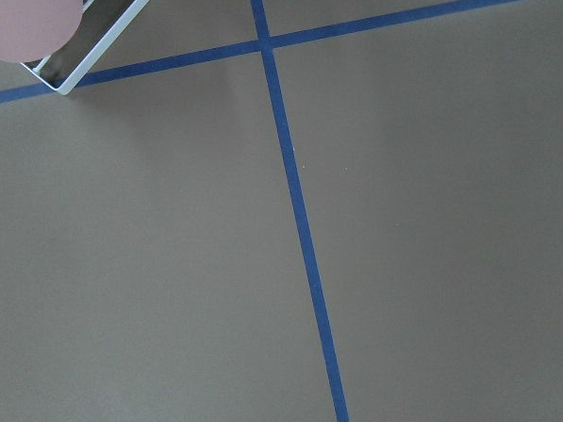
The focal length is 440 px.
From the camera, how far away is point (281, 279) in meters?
0.365

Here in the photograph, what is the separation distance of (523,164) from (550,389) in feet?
0.633

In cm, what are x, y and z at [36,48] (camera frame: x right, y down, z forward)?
(-16.4, -10.9, 29.3)

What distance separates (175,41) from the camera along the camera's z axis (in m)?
0.365

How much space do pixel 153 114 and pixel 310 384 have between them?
260 mm

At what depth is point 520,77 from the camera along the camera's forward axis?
1.222 feet

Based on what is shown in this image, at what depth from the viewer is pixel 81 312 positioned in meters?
0.360

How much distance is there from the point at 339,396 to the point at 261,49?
0.297 meters

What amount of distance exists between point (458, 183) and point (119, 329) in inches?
12.13

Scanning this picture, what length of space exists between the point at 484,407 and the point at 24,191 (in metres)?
0.423

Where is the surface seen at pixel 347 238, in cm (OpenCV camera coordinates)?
(5.5, 2.3, 36.7)

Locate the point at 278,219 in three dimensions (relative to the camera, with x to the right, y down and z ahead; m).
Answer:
(-0.002, 0.007, 0.366)

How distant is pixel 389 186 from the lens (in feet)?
1.210

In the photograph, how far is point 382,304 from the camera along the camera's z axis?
367 millimetres

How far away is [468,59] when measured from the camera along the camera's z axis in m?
0.372

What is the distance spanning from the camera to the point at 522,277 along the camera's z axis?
1.216ft

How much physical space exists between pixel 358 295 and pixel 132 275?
0.189m

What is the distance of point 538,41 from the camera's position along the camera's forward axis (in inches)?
14.70
